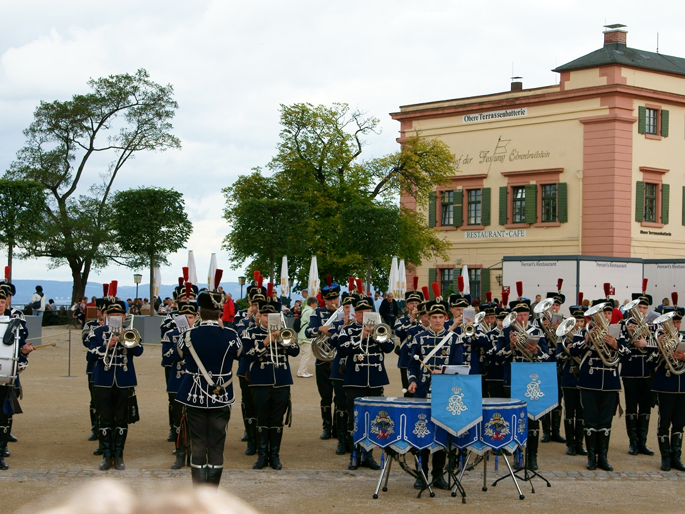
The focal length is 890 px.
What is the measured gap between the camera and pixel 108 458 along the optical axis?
9.96 metres

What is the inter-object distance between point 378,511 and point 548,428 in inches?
203

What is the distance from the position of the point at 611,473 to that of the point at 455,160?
33150 mm

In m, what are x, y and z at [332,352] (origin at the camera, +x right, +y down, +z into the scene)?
(-0.13, 1.32, 12.26)

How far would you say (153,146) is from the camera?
41.8m

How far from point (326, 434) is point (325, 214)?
26.5m

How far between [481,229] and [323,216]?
7.89 m

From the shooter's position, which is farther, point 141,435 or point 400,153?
point 400,153

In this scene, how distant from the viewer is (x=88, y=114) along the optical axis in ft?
133

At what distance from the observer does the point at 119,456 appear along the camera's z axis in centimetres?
1007

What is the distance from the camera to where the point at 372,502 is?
8545 millimetres

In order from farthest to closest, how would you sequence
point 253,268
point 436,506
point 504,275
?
point 253,268 > point 504,275 > point 436,506

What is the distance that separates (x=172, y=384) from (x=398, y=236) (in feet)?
78.9

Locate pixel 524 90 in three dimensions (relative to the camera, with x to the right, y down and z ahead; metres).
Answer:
(8.40, -7.65, 40.82)

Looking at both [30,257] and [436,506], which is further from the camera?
[30,257]

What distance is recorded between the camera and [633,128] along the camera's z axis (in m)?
37.9

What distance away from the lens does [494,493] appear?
9083 millimetres

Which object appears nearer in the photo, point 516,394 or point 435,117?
point 516,394

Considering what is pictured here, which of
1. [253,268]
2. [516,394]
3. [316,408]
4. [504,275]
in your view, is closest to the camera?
[516,394]

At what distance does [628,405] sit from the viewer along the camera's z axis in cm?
1153

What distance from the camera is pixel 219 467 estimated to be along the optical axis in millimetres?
8391

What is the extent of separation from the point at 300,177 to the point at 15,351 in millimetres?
28952

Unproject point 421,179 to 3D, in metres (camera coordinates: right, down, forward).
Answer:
(3.53, -3.46, 39.63)
